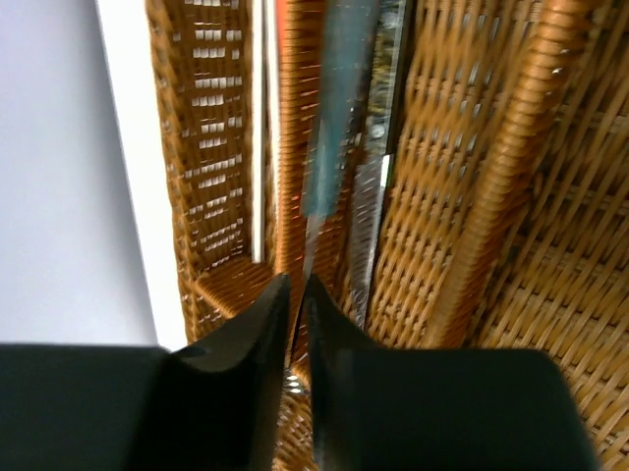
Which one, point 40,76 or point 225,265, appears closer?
point 225,265

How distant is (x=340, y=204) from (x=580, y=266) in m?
0.115

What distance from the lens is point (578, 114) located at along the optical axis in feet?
0.442

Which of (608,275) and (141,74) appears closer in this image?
(608,275)

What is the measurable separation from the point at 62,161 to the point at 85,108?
2.44 inches

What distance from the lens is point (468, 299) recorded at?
0.148 meters

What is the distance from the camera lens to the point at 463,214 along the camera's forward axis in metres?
0.178

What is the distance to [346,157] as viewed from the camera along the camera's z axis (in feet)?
0.668

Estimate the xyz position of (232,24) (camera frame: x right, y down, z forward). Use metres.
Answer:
(-0.047, -0.125, 0.219)

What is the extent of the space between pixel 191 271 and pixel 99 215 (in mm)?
261

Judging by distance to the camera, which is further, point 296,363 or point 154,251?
point 154,251

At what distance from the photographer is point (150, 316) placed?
585 millimetres

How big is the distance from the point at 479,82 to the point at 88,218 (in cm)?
45.5

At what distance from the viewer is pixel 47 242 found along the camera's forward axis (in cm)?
43.4

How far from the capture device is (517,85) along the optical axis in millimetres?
98

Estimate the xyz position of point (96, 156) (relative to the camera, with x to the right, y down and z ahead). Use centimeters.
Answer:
(-24.9, -9.7, 43.5)

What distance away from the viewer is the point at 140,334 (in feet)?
1.909
